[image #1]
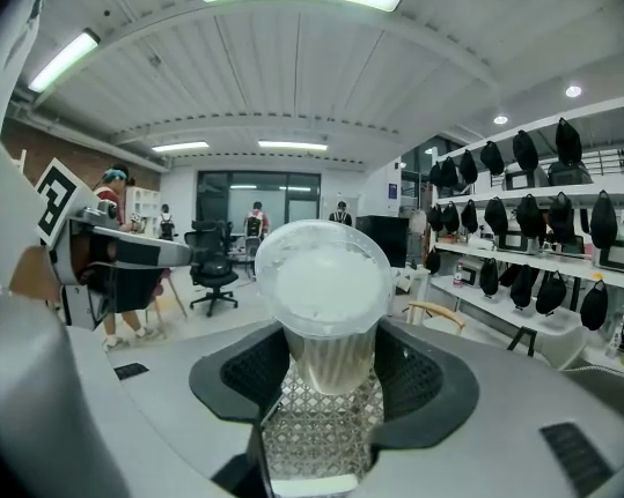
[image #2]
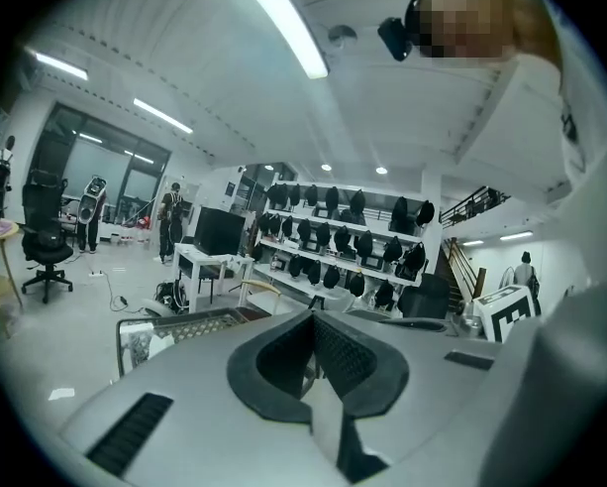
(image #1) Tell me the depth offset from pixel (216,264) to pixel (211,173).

Compared with pixel (216,264), pixel (211,173) is farther from the lens by 6.6 feet.

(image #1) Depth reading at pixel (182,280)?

From where the picture was taken, pixel (182,280) is about 9.7 feet away.

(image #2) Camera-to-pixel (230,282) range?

The depth of pixel (230,282) is 8.6 feet.

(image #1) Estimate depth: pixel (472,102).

From where the picture was taken, pixel (472,102) is about 3.8 feet away.

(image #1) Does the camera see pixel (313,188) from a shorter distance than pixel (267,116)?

No

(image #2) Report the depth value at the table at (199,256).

The camera is separated from the table at (199,256) by 4.2 feet.

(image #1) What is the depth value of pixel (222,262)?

Pixel (222,262) sits 7.5 feet from the camera.

